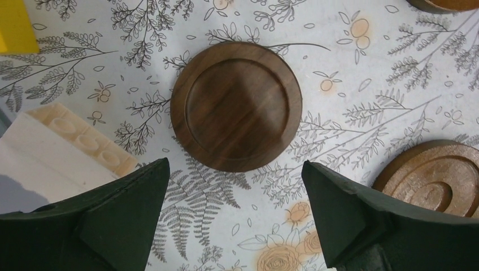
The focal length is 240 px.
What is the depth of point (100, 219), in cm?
7.8
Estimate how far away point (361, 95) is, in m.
0.178
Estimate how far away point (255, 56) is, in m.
0.153
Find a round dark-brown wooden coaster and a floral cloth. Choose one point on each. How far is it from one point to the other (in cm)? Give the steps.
Round dark-brown wooden coaster: pixel (236, 106), depth ≈ 16.3 cm
Floral cloth: pixel (381, 57), depth ≈ 17.1 cm
Difference across the image ≈ 10.9 cm
Depth difference = 17.1 − 16.3 = 0.8 cm
Distance = √(difference across the image² + depth difference²) = √(10.9² + 0.8²) = 10.9 cm
